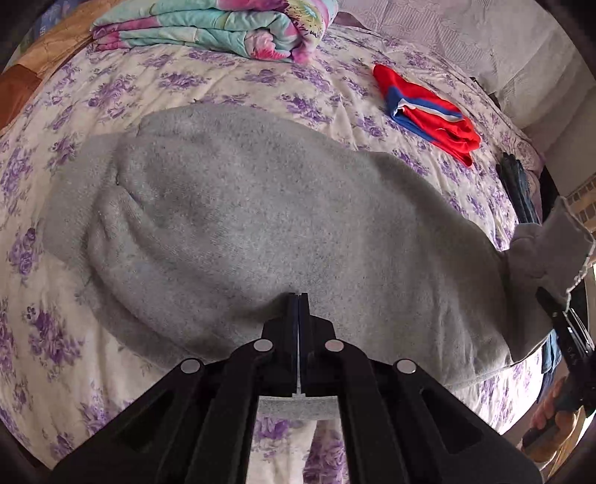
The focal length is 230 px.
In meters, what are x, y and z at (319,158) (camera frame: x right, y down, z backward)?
(0.016, -0.059, -0.146)

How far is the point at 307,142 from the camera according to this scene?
14.4cm

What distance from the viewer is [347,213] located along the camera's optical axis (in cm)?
15.7

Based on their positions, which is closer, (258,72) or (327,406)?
(327,406)

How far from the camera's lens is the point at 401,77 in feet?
1.159

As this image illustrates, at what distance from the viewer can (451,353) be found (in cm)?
16.1

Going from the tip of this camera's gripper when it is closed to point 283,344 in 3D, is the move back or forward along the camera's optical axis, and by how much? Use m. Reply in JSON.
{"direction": "back", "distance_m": 0.050}

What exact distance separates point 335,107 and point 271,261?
0.799 feet

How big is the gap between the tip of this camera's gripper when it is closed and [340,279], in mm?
36

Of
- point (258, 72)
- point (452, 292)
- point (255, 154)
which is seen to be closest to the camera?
point (255, 154)

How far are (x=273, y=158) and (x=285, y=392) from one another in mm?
117

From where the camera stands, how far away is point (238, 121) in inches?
4.65

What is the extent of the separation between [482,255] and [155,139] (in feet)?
0.998

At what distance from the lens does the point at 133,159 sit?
0.088m

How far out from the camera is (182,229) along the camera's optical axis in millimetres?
96

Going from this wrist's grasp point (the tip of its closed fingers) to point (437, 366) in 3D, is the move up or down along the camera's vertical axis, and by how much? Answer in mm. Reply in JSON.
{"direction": "down", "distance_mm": 73}

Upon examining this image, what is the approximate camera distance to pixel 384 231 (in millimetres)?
185

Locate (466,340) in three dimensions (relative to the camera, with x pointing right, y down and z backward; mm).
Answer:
(176, 98, -172)

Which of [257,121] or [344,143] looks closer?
[257,121]

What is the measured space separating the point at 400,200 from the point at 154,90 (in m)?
0.294

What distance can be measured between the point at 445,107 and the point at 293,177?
0.446m

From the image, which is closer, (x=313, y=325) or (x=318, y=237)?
(x=313, y=325)

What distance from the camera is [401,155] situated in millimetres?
270

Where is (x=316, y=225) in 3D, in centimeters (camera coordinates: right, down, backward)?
(1.2, -1.2, -13.6)

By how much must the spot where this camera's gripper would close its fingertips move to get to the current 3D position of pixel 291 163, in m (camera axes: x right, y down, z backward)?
(-0.003, -0.084, -0.001)

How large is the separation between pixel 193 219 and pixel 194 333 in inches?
2.21

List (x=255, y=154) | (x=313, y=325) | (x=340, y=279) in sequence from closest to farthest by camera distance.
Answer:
(x=313, y=325)
(x=255, y=154)
(x=340, y=279)
